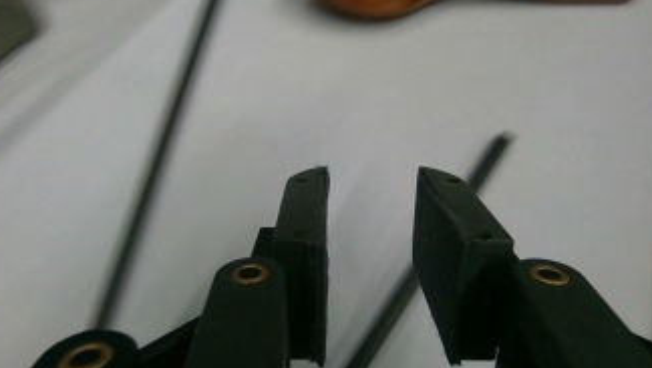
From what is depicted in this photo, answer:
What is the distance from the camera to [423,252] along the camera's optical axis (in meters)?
0.10

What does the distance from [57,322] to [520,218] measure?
0.522 feet

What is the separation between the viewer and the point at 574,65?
204mm

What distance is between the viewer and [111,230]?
0.15m

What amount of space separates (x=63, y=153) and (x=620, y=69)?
0.809ft

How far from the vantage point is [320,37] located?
0.20 metres

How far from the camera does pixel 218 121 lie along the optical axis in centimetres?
17.4

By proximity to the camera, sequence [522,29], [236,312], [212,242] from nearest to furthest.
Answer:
[236,312]
[212,242]
[522,29]

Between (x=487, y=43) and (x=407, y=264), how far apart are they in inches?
4.80

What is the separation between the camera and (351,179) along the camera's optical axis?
0.541ft

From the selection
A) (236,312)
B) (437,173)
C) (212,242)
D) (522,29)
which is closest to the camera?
(236,312)

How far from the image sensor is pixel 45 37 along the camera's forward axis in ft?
0.62

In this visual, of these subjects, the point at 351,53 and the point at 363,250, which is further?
the point at 351,53

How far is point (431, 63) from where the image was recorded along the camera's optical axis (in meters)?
0.20

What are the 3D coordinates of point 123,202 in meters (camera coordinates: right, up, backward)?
(-0.071, -0.006, -0.154)

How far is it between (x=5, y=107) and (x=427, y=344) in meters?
0.18

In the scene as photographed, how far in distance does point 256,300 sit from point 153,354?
0.65 inches

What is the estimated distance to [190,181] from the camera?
0.523 ft

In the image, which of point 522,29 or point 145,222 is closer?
point 145,222

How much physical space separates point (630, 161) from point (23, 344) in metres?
0.23

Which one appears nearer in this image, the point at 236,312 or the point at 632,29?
the point at 236,312

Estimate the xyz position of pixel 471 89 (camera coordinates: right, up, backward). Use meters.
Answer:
(0.065, 0.042, -0.192)

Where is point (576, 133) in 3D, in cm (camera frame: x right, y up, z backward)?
(10.7, 2.2, -18.4)
